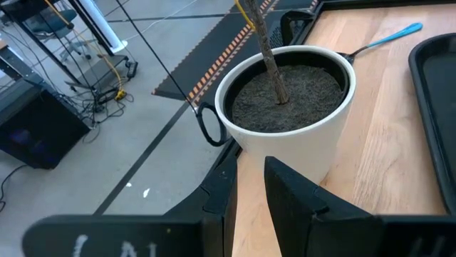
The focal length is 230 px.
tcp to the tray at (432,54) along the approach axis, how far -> approximately 11.2 in
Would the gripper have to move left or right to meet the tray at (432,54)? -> right
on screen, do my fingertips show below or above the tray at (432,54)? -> below
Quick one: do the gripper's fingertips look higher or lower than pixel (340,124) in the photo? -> lower
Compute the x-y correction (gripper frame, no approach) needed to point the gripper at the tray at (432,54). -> right by 12.2 in / up by 1.8 in
